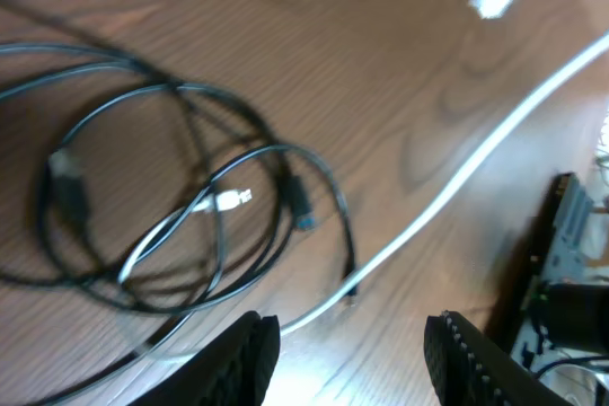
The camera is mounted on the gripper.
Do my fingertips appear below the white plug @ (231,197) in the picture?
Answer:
yes
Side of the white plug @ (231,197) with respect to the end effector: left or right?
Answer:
left
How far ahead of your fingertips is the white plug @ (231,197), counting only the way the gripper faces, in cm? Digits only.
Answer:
14.3
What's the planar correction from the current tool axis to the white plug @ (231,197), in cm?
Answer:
7.8 left; 2.9 down
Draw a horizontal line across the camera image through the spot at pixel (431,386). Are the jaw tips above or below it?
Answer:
above
